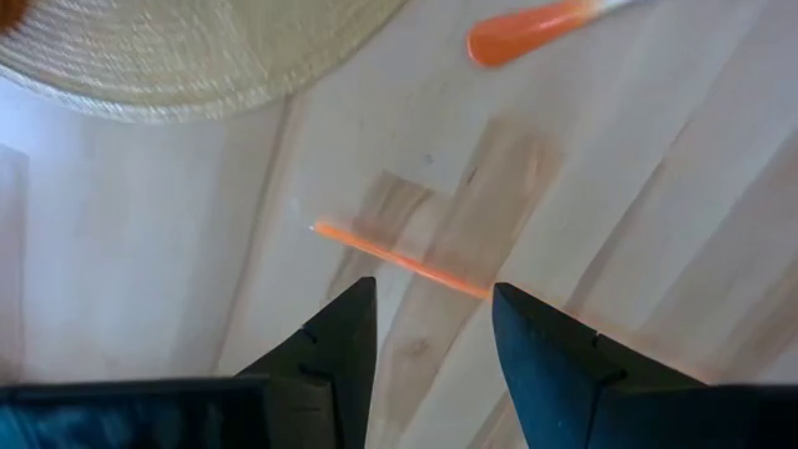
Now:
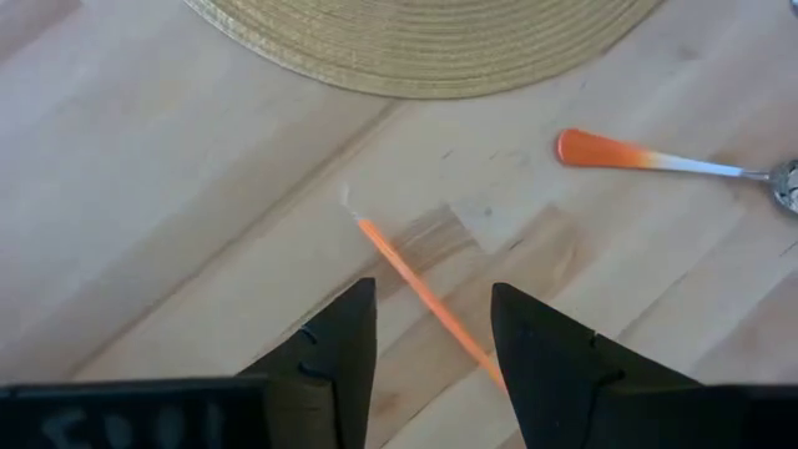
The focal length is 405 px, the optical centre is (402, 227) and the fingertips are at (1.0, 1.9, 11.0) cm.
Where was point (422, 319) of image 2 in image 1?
[414, 280]
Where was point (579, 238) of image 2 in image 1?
[540, 143]
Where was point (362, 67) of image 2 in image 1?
[240, 86]
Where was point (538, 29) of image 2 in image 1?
out of view
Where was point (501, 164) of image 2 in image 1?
[422, 99]
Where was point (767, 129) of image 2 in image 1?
out of view
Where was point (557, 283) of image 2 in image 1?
[532, 196]
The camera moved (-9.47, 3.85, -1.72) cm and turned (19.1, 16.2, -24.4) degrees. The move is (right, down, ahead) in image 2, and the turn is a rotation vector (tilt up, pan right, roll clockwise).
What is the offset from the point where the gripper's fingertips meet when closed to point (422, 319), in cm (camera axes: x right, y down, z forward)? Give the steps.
Match in image 1: (414, 280)
Lens distortion: small
With the camera's turn undone = (414, 280) rotated by (-19.1, -16.2, 24.4) degrees = (236, 405)
Disparity in x = 236 - 422 = -186 px
Pixels from centre = 236 - 402 = -166 px
Depth = (focal length * move right - pixels from centre * move ahead) / disparity = (405 * (-9.47) - (-166) * (-1.72)) / (-186) = (-3835.35 - 285.52) / (-186) = -4120.87 / (-186) = 22.2 cm
Right of the camera = (x - centre x) * depth / focal length = (422 - 402) * 22.2 / 405 = 1.1 cm
Down from the camera = (y - centre y) * depth / focal length = (319 - 227) * 22.2 / 405 = 5.0 cm
From the fingertips = (right, down, depth) - fingertips = (1.1, 5.0, 22.2) - (1.0, 1.9, 11.0) = (0.1, 3.1, 11.2) cm
Is that point where the fingertips would close? no
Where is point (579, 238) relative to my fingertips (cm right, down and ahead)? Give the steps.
Match in image 1: (540, 143)
Lens distortion: small
With the camera's turn undone = (540, 143) rotated by (-19.1, -16.2, 24.4) degrees = (416, 315)
Disparity in x = 416 - 579 = -163 px
Pixels from centre = 416 - 402 = 14 px
Depth = (focal length * move right - pixels from centre * move ahead) / disparity = (405 * (-9.47) - 14 * (-1.72)) / (-163) = (-3835.35 - (-24.08)) / (-163) = -3811.27 / (-163) = 23.4 cm
Right of the camera = (x - centre x) * depth / focal length = (579 - 402) * 23.4 / 405 = 10.2 cm
Down from the camera = (y - centre y) * depth / focal length = (238 - 227) * 23.4 / 405 = 0.6 cm
From the fingertips = (right, down, depth) - fingertips = (10.2, 0.6, 23.4) - (1.0, 1.9, 11.0) = (9.2, -1.3, 12.4) cm
Is that point where the fingertips would close? no
